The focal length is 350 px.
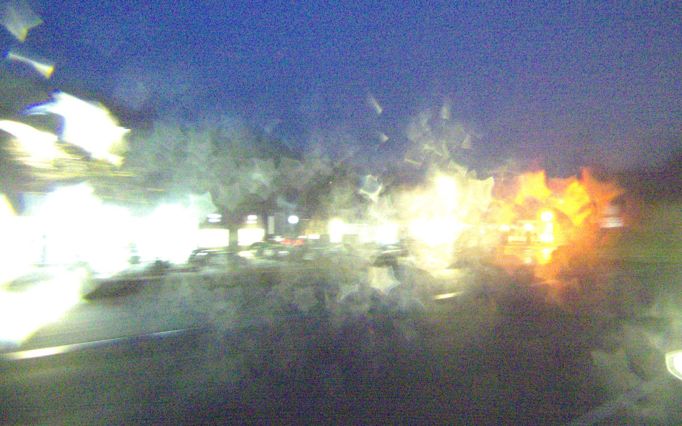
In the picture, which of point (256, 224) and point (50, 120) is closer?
point (50, 120)

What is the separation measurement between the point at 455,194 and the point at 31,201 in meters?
55.1

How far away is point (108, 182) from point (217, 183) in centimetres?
710

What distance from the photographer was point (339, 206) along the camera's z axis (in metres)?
36.8

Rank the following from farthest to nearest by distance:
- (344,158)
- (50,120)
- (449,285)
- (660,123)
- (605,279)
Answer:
(344,158) → (50,120) → (660,123) → (605,279) → (449,285)

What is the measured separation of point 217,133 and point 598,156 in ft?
86.4

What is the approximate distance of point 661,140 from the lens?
14.4m

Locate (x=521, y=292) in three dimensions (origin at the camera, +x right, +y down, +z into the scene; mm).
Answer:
(3517, 1487, 6794)

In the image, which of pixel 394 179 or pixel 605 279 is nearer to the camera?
pixel 605 279

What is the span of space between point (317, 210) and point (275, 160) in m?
7.97

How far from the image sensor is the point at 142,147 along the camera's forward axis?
25027 mm

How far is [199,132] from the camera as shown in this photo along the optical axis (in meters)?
28.3

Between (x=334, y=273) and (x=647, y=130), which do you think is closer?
(x=334, y=273)

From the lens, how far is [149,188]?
1077 inches

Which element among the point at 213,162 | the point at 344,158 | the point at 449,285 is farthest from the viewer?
the point at 344,158

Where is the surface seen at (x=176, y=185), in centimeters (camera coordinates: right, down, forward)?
(-1106, -179, 2366)

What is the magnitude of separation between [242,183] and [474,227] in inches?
1665

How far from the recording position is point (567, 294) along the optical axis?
6635 mm

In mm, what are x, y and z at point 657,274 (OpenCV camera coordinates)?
(8356, 1559, 9178)

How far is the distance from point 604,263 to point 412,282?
765 cm

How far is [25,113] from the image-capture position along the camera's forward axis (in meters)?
21.4

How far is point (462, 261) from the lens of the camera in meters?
12.0

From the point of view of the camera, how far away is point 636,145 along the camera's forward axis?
48.9ft
